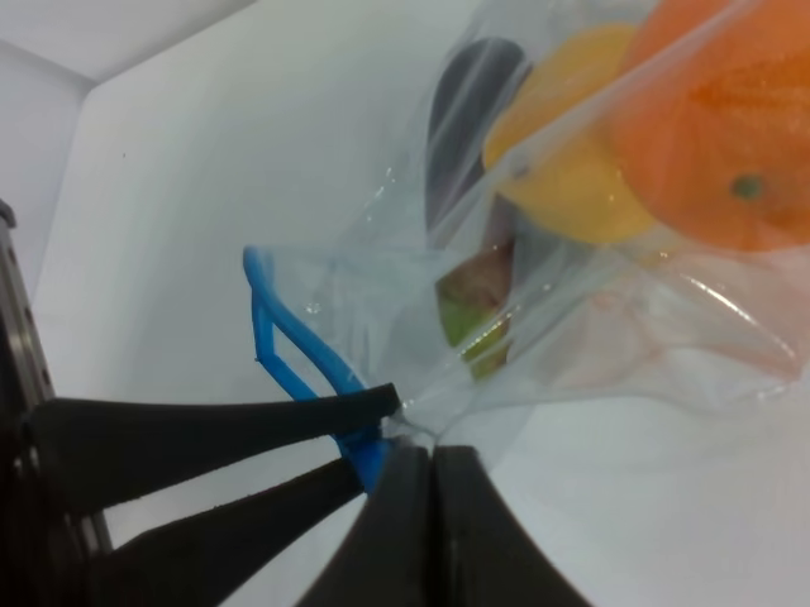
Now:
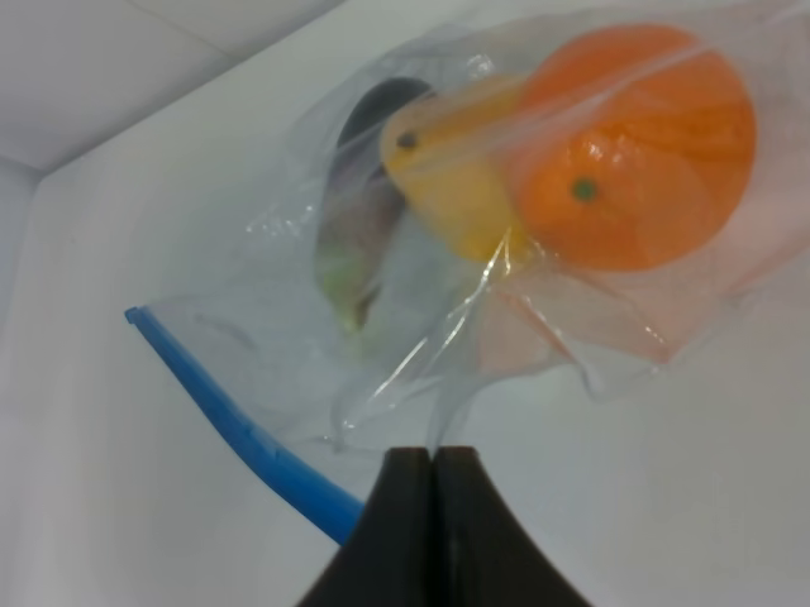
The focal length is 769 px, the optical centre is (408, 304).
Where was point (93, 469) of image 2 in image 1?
[140, 392]
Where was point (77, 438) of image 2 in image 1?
[125, 358]
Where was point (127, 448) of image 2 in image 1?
[178, 373]
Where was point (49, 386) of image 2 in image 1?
[96, 303]
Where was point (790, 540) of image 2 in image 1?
out of view
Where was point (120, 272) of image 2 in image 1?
[176, 190]
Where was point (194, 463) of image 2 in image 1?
[251, 394]
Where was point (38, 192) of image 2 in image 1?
[89, 102]
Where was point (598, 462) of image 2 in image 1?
[726, 429]
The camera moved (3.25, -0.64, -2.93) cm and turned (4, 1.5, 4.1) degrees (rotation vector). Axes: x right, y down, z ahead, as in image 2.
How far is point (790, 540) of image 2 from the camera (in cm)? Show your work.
Match in image 1: out of view, so can't triangulate
Depth by eye ≈ 24.0 cm
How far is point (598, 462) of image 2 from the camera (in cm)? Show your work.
Match in image 1: (726, 429)
Lens distortion: small
Corrected for the turn = (726, 429) rotated by (-4, -1.5, -4.1) degrees = (717, 461)
Disparity in x = 717 - 598 = 119 px
Pixels from centre = 717 - 408 = 309 px
Depth = (focal length · move right - pixels from centre · move ahead) / disparity = (769 · 3.25 - 309 · (-2.93)) / 119 = (2499.25 - (-905.37)) / 119 = 3404.62 / 119 = 28.6 cm
